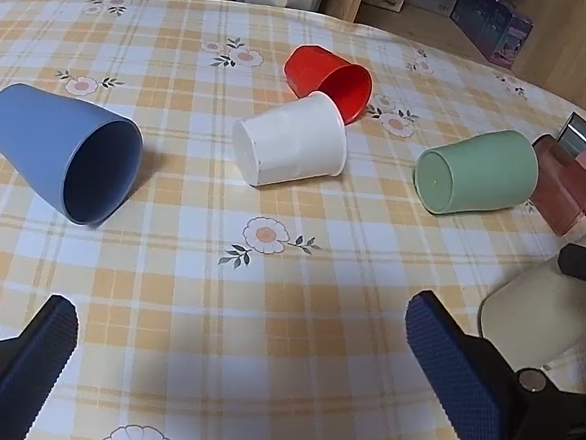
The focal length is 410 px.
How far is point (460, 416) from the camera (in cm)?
7.1
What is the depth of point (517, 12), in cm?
60.0
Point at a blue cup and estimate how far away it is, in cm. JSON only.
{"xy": [67, 161], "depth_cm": 20.5}
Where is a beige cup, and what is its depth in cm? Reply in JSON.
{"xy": [540, 311], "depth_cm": 20.0}
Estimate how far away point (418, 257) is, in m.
0.28
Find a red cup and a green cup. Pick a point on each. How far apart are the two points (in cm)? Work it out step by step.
Red cup: pixel (313, 69), depth ≈ 34.4 cm
Green cup: pixel (489, 171), depth ≈ 28.6 cm
Gap in the image plane ≈ 16.5 cm
Depth gap = 34.4 − 28.6 = 5.8 cm
Total distance = √(gap in the image plane² + depth gap²) = √(16.5² + 5.8²) = 17.5 cm
